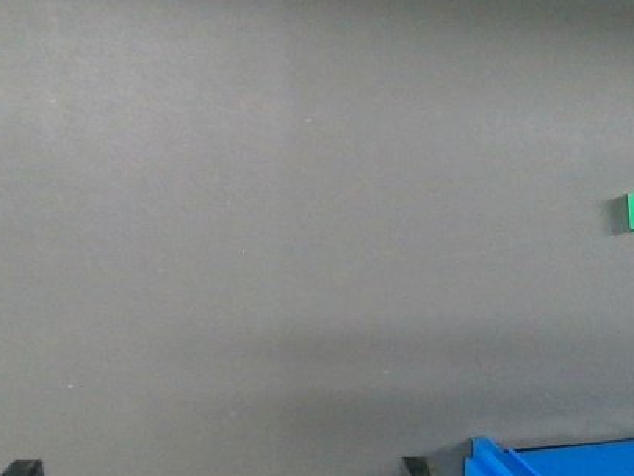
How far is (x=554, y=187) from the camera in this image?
612mm

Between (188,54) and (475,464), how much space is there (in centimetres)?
47.3

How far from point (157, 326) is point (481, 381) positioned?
32.7cm

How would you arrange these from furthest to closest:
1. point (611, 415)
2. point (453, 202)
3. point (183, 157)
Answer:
1. point (611, 415)
2. point (453, 202)
3. point (183, 157)

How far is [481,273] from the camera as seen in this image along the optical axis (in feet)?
1.996

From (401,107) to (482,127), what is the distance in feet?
0.267

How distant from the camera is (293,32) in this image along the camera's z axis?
557mm

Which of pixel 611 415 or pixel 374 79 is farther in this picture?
pixel 611 415

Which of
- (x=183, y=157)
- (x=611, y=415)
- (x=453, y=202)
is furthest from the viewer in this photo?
(x=611, y=415)

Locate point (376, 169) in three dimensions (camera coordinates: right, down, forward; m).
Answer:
(0.055, -0.063, 0.582)

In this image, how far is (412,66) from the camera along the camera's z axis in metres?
0.577

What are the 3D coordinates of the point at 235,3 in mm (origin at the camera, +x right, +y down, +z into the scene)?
(-73, -209, 547)

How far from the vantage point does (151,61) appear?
0.540 m

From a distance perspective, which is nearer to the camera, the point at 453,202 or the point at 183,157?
the point at 183,157

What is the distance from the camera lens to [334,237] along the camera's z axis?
58.2 cm

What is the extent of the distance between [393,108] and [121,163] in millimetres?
256

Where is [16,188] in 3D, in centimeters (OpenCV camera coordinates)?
(-27.3, -4.5, 53.1)

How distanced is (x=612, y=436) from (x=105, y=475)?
1.713 feet

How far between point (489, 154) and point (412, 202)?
3.40 inches

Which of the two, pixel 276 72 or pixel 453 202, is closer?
pixel 276 72

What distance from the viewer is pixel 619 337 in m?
0.638

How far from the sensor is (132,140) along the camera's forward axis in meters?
0.543

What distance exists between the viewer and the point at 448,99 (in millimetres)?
586
